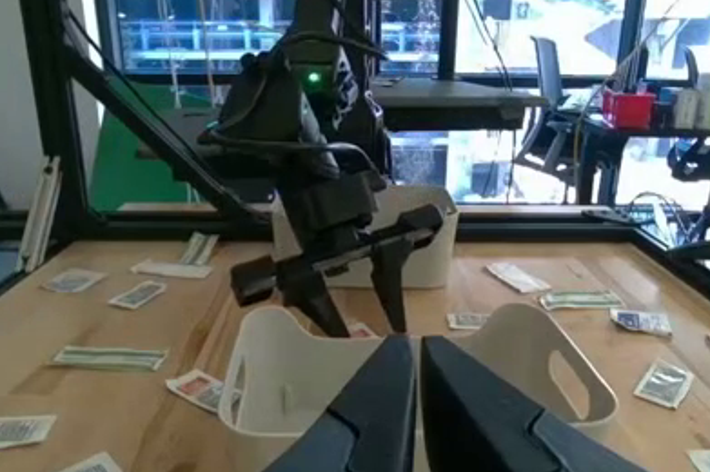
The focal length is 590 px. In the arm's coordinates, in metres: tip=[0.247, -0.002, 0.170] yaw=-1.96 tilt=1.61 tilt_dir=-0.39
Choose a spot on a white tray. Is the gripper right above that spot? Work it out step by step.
White tray: at (296, 365)
Going straight down, the gripper lands: below the image
Error right in the image: about -0.057 m
Error up in the image: about 0.249 m
Image right, in the arm's axes = (cos(yaw), sin(yaw)) = (cos(-1.96), sin(-1.96)) = (-0.379, -0.925)
Image up, in the arm's axes = (-sin(yaw), cos(yaw)) = (0.925, -0.379)
Move = error right * image right + error up * image up = -0.057 * (-0.379, -0.925) + 0.249 * (0.925, -0.379) = (0.252, -0.042) m
Target = tip + move = (0.247, -0.002) + (0.252, -0.042) = (0.499, -0.044) m
Length of the move = sqrt(0.252^2 + (-0.042)^2) = 0.255 m
Lined up (within 0.02 m)? 0.255 >= 0.02, so no
